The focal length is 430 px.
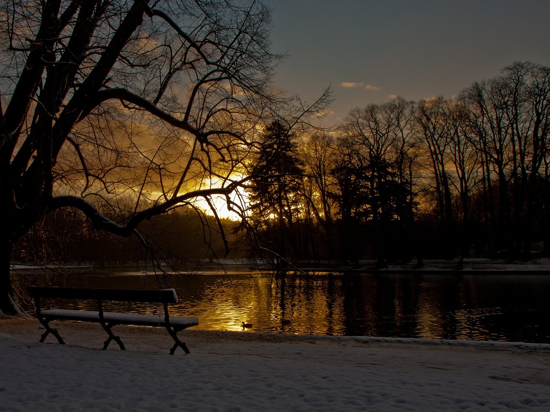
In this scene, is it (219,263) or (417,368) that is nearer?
(417,368)

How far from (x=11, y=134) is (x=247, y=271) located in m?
39.5

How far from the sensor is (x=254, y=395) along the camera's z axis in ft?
14.2

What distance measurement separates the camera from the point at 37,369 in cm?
504

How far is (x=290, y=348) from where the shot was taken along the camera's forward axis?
766 cm

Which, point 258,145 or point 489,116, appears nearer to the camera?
point 258,145

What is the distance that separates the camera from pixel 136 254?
40.4ft

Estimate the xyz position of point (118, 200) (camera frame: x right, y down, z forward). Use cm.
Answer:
(-398, -14, 1090)

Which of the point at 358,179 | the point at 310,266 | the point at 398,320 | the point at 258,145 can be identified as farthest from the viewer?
the point at 310,266

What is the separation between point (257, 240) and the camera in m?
9.61

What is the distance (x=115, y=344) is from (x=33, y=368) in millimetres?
2580

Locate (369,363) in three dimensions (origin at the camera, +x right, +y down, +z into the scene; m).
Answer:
(1.39, 2.33, 6.41)

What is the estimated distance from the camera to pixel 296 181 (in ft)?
31.3

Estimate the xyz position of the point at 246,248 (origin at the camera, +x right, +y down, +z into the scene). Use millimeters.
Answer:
(-2150, 3160, 32389)

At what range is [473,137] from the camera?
39.6 m

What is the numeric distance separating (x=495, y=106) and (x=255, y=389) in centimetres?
3982

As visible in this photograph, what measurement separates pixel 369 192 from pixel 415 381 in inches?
1357

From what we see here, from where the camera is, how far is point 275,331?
12.1m

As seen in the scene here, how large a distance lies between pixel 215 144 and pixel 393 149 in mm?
32627

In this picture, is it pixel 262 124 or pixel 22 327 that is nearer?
pixel 22 327

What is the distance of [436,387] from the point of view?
4.73 metres

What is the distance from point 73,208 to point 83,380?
30.9 feet

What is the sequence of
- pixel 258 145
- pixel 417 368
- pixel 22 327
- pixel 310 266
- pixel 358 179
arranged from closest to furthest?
pixel 417 368 → pixel 22 327 → pixel 258 145 → pixel 358 179 → pixel 310 266
